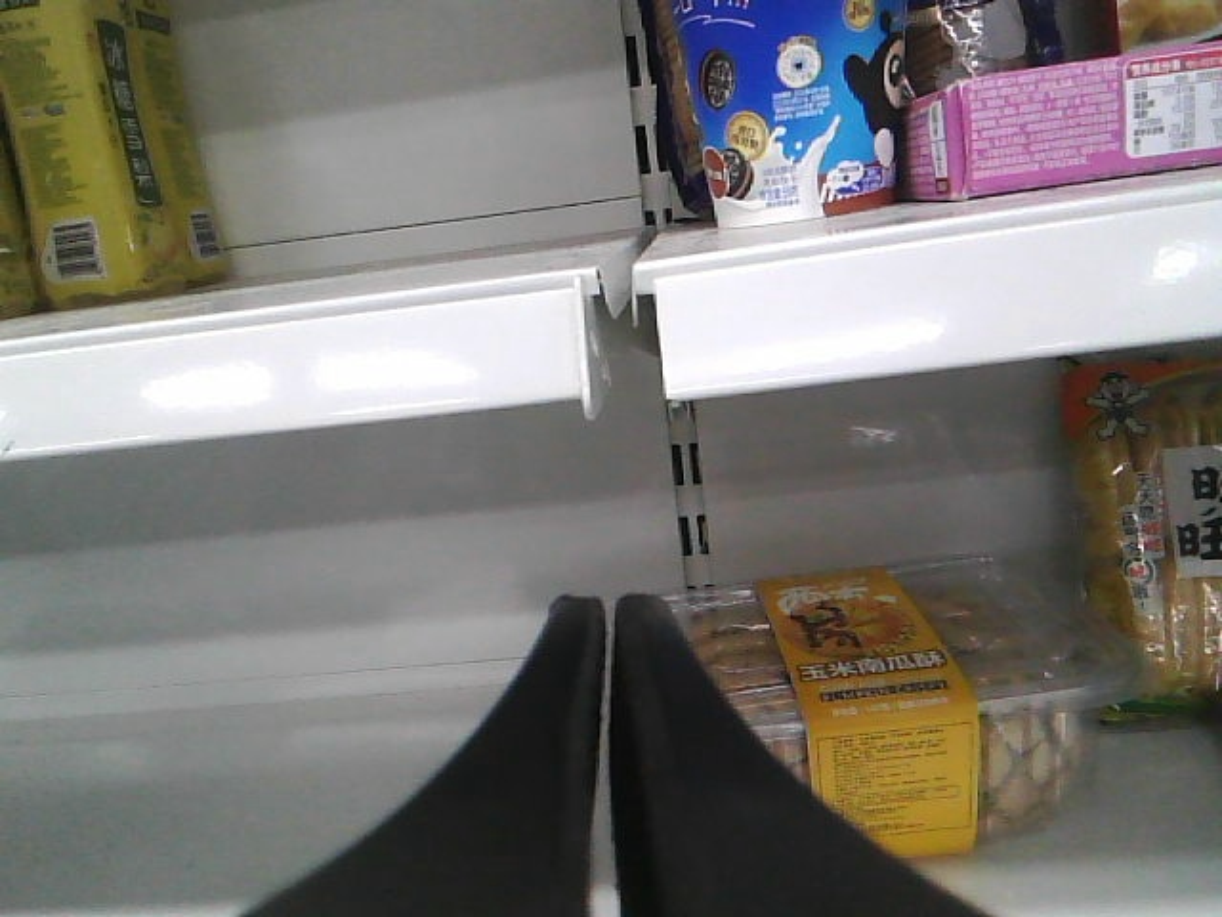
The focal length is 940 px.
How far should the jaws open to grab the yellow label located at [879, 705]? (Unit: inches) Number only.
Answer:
2.9
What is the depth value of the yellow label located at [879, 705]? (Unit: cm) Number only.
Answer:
39.7
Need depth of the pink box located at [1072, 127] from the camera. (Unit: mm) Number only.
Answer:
279
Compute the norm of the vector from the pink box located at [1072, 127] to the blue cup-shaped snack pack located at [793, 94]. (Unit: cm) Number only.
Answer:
8.7
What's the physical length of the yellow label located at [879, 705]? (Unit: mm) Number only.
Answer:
147
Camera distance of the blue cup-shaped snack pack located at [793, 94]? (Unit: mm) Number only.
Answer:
317
